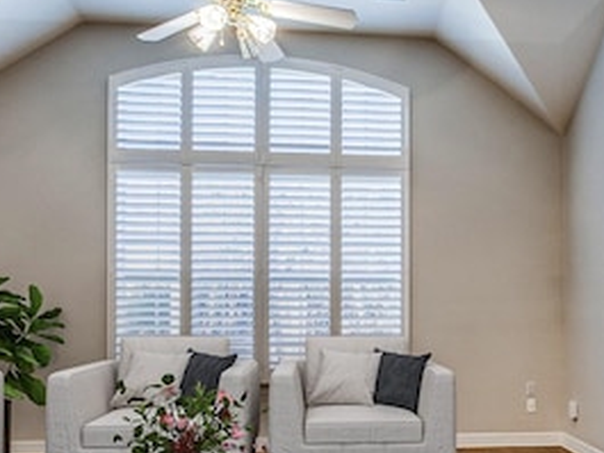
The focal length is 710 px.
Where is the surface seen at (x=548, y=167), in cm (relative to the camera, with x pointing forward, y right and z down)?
(556, 199, -47)

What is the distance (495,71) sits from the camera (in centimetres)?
543

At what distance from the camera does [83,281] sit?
5540mm

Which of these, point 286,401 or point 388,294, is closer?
point 286,401

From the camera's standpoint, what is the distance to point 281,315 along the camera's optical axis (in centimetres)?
549

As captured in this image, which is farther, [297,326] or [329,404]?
[297,326]

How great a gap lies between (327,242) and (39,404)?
2282 millimetres

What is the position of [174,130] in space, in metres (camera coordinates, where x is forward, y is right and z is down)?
(5.71, -0.93, -0.71)

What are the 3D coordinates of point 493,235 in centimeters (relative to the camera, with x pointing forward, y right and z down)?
(551, 153, 8)

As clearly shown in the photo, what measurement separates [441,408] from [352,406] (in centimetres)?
63

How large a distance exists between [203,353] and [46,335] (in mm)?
1220

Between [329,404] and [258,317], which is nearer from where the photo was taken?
[329,404]

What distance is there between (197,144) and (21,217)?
1.38 metres

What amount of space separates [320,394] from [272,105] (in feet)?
7.62

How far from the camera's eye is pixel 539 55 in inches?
197

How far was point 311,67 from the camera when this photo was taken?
5721 mm

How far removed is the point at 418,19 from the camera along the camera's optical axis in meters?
5.41

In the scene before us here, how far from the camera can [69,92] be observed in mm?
5712

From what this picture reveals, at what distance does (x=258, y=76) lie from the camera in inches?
227

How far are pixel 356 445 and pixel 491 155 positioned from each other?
2.64 metres

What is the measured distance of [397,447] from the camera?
415cm
